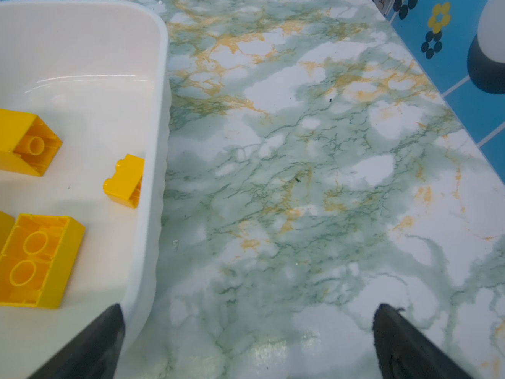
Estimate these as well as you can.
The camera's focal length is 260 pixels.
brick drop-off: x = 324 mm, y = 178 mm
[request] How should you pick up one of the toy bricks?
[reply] Grip it gently by opposite sides.
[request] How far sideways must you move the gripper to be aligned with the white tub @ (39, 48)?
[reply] left: 172 millimetres
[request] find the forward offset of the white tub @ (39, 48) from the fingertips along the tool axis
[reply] 176 millimetres
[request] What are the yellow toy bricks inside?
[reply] The yellow toy bricks are inside the white container.
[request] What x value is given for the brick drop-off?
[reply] The x value for the brick drop-off is 324 mm.
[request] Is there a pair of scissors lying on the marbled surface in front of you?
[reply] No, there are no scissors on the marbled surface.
